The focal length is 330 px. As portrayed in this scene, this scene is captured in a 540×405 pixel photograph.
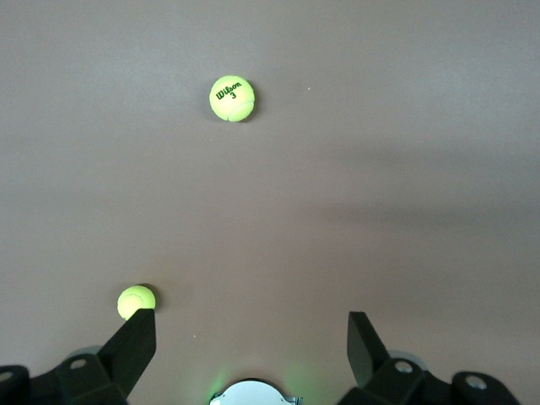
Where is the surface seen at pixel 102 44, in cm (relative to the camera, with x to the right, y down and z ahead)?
(-27.7, -26.3, 52.7)

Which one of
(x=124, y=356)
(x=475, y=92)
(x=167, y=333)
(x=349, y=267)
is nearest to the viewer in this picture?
(x=124, y=356)

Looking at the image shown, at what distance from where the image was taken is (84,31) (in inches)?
20.58

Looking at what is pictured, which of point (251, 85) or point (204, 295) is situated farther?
point (204, 295)

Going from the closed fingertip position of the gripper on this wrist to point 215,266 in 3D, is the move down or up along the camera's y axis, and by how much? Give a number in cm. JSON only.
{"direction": "down", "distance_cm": 5.3}

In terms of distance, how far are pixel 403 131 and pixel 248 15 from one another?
1.023 feet

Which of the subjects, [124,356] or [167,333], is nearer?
[124,356]

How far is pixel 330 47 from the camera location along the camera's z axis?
514mm

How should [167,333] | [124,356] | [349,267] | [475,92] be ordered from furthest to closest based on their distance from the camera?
[167,333] → [349,267] → [475,92] → [124,356]

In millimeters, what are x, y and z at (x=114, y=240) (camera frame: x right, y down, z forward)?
(-303, 67, 623)

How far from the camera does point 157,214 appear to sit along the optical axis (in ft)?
1.983

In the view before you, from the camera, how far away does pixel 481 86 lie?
52.1 centimetres

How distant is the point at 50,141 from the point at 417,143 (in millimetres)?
639

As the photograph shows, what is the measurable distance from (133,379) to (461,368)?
0.754m

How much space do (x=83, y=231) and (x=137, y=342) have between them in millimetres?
575

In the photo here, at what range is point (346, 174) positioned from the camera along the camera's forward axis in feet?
1.869

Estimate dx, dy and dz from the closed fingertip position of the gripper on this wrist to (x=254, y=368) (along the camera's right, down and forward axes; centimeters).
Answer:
(-2.9, 28.3, 52.9)

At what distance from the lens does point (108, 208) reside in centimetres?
60.5

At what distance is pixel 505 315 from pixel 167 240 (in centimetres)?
67.3

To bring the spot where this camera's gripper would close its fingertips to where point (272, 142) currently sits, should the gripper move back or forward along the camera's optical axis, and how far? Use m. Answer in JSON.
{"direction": "forward", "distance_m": 0.395}

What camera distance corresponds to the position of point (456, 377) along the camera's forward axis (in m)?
0.097

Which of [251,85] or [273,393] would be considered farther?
[273,393]

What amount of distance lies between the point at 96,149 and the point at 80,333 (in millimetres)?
398

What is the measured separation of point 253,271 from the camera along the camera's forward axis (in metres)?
0.629

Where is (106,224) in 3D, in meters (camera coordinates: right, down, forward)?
(-0.313, 0.034, 0.614)

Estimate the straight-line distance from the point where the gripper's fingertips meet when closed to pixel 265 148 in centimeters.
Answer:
43.0

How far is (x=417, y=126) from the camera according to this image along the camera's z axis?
542 millimetres
